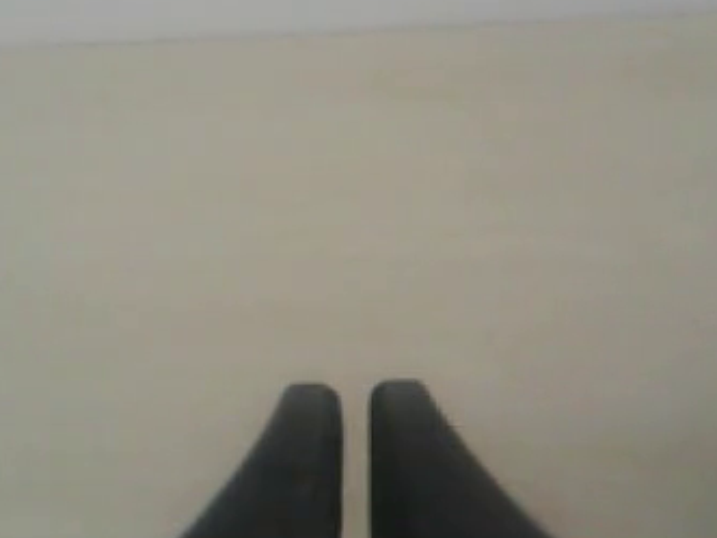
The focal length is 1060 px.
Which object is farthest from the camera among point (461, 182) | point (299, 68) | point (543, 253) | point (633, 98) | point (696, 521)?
point (299, 68)

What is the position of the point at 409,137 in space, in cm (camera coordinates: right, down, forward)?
(2.7, -7.1, 56.7)

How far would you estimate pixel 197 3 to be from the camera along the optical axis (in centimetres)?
69.2

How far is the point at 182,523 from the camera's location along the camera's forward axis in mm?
359

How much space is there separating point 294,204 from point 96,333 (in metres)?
0.12

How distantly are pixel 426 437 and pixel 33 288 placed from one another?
0.41 m

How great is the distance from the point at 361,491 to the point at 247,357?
320 millimetres

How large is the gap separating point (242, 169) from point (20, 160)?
12.9 centimetres

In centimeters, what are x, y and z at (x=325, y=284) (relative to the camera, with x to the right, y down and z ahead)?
(-1.5, 0.7, 46.4)

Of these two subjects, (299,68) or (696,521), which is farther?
(299,68)

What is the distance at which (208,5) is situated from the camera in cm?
69.3

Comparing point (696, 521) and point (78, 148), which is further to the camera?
point (78, 148)

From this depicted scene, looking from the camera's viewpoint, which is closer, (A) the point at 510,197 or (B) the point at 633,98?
(A) the point at 510,197

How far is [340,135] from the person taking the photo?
57.7cm

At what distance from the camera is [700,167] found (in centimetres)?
51.3

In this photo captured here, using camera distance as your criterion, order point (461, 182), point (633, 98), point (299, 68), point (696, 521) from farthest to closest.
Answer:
point (299, 68) → point (633, 98) → point (461, 182) → point (696, 521)

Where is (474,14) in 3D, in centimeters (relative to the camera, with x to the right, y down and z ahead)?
(7.5, -16.5, 67.8)

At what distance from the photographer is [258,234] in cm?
50.1

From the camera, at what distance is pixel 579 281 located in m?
0.45

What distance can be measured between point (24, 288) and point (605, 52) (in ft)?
1.18

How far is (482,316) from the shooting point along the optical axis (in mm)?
435

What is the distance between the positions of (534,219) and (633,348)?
98 mm

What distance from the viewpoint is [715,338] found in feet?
1.35
